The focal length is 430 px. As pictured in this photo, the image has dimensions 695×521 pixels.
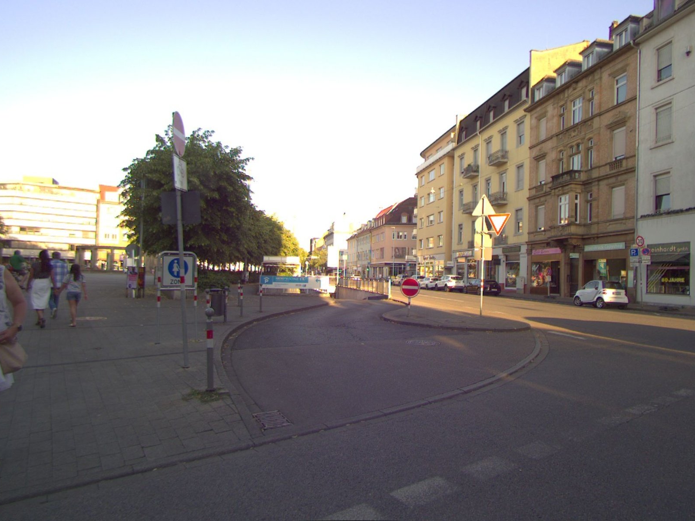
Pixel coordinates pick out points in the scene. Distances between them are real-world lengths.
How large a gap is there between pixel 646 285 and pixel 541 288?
9914 mm

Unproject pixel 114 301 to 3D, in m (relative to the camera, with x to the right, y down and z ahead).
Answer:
(-8.20, 1.40, 15.12)

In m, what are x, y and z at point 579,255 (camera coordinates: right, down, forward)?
(16.97, -0.38, 31.15)

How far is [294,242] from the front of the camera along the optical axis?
6515cm

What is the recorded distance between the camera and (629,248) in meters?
24.3

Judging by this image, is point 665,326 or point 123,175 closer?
point 665,326

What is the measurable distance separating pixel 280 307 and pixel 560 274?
84.1ft

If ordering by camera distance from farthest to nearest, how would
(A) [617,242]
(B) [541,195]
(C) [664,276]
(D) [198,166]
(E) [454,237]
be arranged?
(E) [454,237] → (B) [541,195] → (A) [617,242] → (C) [664,276] → (D) [198,166]

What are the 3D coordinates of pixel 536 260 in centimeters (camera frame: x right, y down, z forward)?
(1679, 0, 3784)

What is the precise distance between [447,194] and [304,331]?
4897 centimetres

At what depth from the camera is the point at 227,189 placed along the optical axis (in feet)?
59.8

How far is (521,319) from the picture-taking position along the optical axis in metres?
13.2

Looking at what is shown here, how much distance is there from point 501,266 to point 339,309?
30.2 metres

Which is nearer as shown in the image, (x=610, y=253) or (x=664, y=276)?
(x=664, y=276)

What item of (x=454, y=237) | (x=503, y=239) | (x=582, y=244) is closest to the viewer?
(x=582, y=244)

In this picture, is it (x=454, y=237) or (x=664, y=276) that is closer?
(x=664, y=276)

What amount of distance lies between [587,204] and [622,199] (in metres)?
3.54

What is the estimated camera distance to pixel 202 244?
710 inches

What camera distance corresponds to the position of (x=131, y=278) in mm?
17643

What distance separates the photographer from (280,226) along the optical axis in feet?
176

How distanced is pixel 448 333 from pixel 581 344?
9.67 ft

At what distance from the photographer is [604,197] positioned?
2897 cm

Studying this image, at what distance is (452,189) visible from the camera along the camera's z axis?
53.5m
